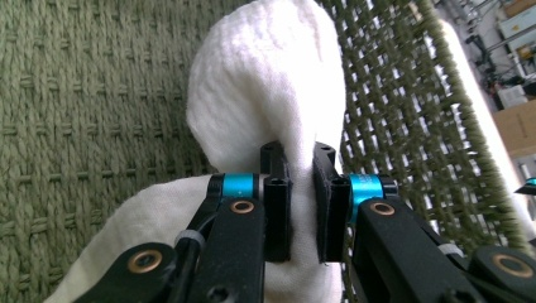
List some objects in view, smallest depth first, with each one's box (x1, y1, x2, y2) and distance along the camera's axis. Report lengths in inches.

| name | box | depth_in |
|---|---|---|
| green woven basket | [0, 0, 526, 302] | 5.7 |
| brown cardboard box | [493, 101, 536, 158] | 93.5 |

